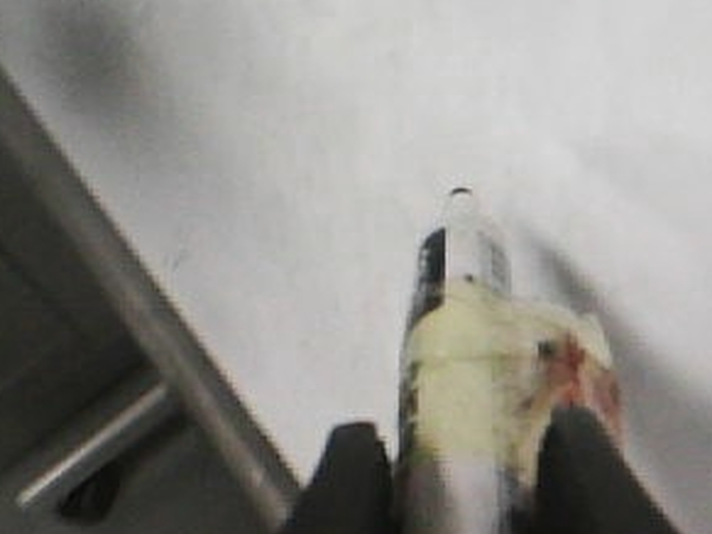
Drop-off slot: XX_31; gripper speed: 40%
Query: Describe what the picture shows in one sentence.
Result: A blurry close-up shows dark gripper fingers around a marker wrapped in yellowish tape, above a white surface with a grey edge and a metal bar at the left.
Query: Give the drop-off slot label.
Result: XX_31
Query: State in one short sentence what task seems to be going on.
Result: The gripper seems to be holding a marker over a white surface, perhaps to write or draw.
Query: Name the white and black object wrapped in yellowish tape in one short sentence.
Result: It is a marker.
Query: does the black marker at <458, 361> sit further than 8 inches away from the lens
Result: No
Query: What's the depth of the spot at pixel <18, 62> in this frame (inches)? A rough figure will do.
Result: 19
